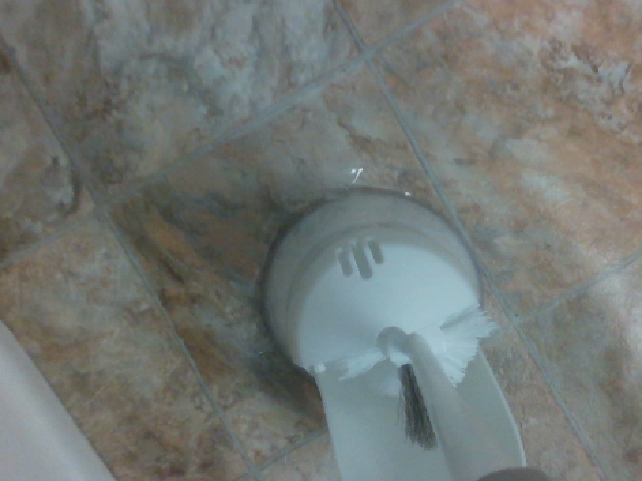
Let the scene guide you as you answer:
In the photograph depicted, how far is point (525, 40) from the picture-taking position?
522 mm

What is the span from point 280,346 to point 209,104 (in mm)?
162

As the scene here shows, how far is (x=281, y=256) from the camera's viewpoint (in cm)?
51.2

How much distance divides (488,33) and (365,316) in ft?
0.813

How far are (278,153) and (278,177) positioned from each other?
16 millimetres

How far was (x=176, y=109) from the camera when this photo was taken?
528 mm

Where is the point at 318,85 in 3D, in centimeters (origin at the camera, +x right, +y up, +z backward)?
(-0.2, 9.9, -52.6)

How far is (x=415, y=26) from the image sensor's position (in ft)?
1.713

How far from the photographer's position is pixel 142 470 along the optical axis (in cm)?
53.7

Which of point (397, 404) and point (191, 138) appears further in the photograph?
point (191, 138)

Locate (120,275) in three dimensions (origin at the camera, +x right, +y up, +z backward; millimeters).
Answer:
(-128, -23, -533)

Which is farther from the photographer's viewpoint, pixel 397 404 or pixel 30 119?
pixel 30 119

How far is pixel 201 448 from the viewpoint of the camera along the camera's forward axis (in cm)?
53.5

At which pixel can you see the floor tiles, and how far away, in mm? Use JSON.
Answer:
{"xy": [168, 67], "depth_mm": 526}

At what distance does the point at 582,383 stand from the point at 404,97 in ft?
0.707

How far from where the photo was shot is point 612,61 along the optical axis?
1.715 ft

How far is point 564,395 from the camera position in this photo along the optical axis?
53.1 cm
